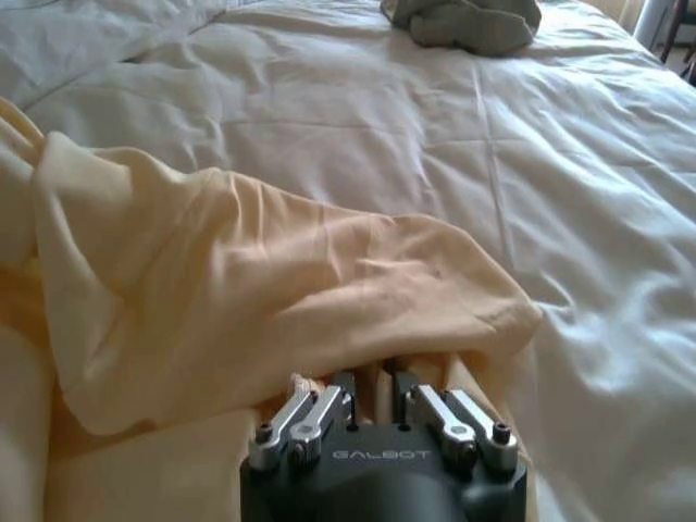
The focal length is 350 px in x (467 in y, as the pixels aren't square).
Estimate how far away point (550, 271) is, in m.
0.30
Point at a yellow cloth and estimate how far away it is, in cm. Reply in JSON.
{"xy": [179, 293], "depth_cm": 21.6}
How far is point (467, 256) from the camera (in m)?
0.28
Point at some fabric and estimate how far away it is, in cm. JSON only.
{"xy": [492, 27], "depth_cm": 73.6}
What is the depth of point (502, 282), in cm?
26.0
